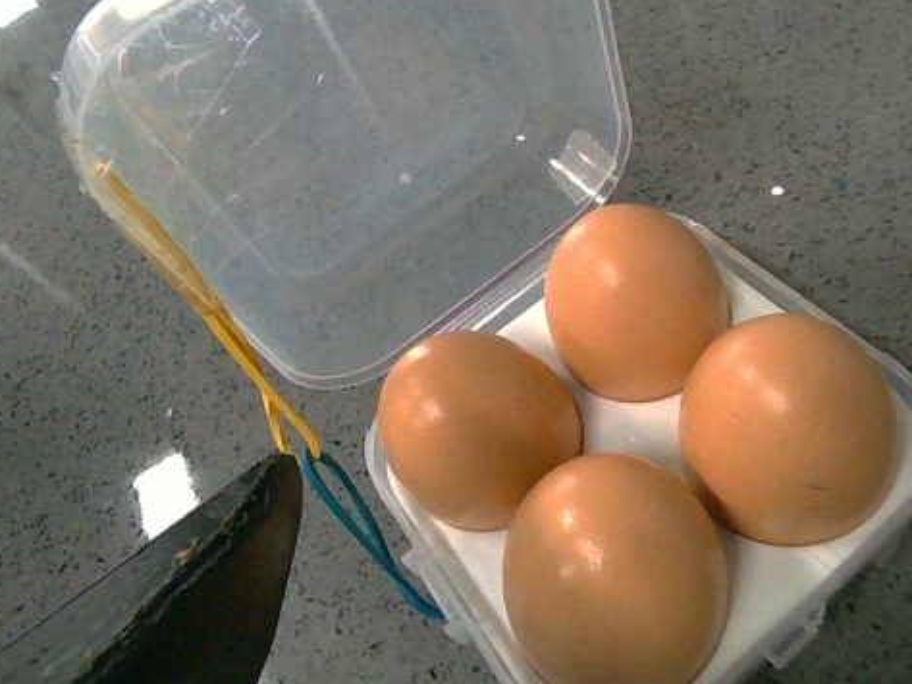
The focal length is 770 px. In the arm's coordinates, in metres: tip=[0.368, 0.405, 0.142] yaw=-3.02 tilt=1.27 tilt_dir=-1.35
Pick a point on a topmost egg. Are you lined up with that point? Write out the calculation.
Topmost egg: at (639, 303)
Going straight down, the gripper lands at: (664, 616)
Error right in the image: about 0.001 m
Error up in the image: about 0.073 m
Image right, in the arm's axes = (cos(yaw), sin(yaw)) = (cos(-3.02), sin(-3.02)) = (-0.993, -0.121)
Image up, in the arm's axes = (-sin(yaw), cos(yaw)) = (0.121, -0.993)
Move = error right * image right + error up * image up = 0.001 * (-0.993, -0.121) + 0.073 * (0.121, -0.993) = (0.008, -0.073) m
New position = tip + move = (0.368, 0.405) + (0.008, -0.073) = (0.376, 0.332) m
Length of the move = sqrt(0.008^2 + (-0.073)^2) = 0.073 m
Lined up (within 0.02 m)? 0.073 >= 0.02, so no
